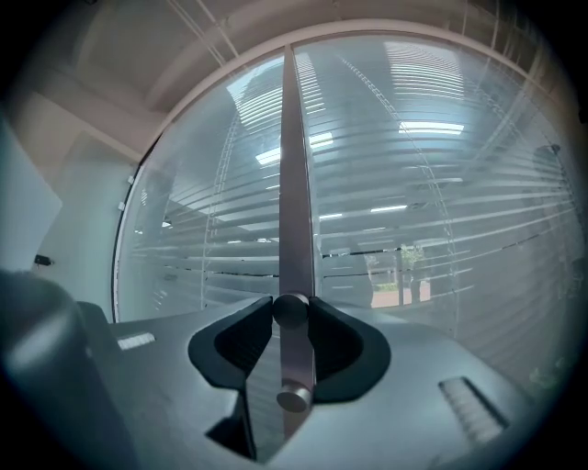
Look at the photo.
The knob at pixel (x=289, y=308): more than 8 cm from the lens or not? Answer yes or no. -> Yes.
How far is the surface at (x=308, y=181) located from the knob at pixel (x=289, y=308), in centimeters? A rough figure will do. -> It's about 12 cm.
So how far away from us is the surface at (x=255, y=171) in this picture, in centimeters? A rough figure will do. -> The surface at (x=255, y=171) sits about 21 cm away.
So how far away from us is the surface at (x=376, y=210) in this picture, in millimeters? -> The surface at (x=376, y=210) sits about 127 mm away.
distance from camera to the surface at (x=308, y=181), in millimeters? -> Depth: 144 mm.
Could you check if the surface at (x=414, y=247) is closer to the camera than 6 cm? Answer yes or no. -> No.
